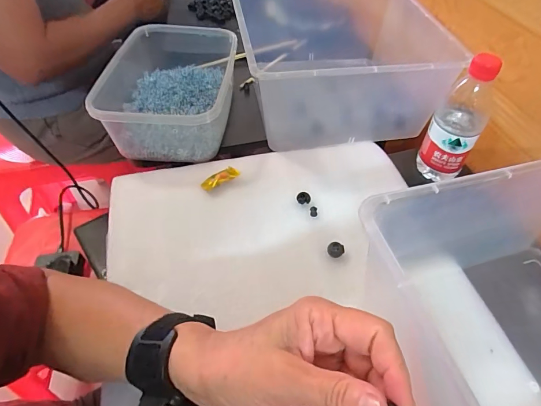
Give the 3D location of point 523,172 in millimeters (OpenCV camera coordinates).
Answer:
(225, -27, 288)

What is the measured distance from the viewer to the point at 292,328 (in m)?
0.21

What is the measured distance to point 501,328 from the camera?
338 mm

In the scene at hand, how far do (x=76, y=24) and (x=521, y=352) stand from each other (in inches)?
31.99

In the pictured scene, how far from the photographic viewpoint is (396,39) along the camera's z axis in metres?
0.58

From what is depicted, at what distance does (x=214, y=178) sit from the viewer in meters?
0.46

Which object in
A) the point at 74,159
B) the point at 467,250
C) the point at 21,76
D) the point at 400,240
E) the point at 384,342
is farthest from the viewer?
the point at 74,159

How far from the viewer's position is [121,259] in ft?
1.34

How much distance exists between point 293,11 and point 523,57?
498 millimetres

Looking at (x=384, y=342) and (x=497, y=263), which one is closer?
(x=384, y=342)

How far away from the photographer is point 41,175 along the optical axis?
0.91 metres

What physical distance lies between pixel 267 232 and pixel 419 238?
0.18 meters

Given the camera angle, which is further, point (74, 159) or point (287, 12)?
point (74, 159)

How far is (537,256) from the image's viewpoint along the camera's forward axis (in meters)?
0.40

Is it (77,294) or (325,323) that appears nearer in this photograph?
(325,323)

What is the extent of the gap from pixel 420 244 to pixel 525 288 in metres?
0.16

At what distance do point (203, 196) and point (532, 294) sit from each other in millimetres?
402

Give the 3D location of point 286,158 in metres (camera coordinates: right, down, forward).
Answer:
(0.025, -0.064, 0.498)

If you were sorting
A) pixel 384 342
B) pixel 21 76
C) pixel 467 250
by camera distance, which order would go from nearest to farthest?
pixel 384 342 < pixel 467 250 < pixel 21 76

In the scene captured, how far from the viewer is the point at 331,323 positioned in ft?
0.66

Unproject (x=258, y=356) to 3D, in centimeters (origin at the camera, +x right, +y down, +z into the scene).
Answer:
(-0.5, 8.4, 19.9)

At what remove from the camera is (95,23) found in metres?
0.66

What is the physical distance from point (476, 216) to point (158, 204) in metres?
0.36
